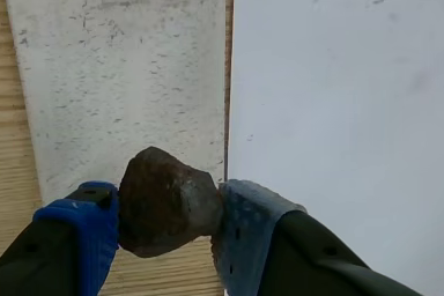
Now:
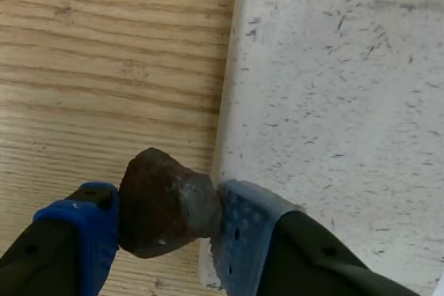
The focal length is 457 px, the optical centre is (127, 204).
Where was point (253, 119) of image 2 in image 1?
[46, 105]
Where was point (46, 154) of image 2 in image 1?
out of view
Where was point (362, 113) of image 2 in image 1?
[122, 85]
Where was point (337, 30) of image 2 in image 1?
[83, 28]
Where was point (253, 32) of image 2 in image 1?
[25, 40]
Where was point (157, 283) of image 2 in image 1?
hidden
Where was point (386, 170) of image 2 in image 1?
[155, 123]
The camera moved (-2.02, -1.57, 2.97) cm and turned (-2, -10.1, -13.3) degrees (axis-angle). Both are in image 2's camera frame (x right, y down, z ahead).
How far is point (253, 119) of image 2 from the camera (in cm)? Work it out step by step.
Same point in image 1: (46, 105)
Lens distortion: small
With the camera's turn undone = (46, 105) rotated by (2, 10.1, 13.3) degrees = (153, 83)
Shift in x = 153 - 253 = -100 px
Pixels from centre = 153 - 127 = 26 px
Depth = (focal length * move right - pixels from centre * move ahead) / shift = (457 * (-2.02) - 26 * 2.97) / (-100) = (-923.14 - 77.22) / (-100) = -1000.36 / (-100) = 10.0 cm
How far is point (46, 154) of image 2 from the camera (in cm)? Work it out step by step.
Same point in image 1: out of view, so can't triangulate
Depth: about 13.1 cm
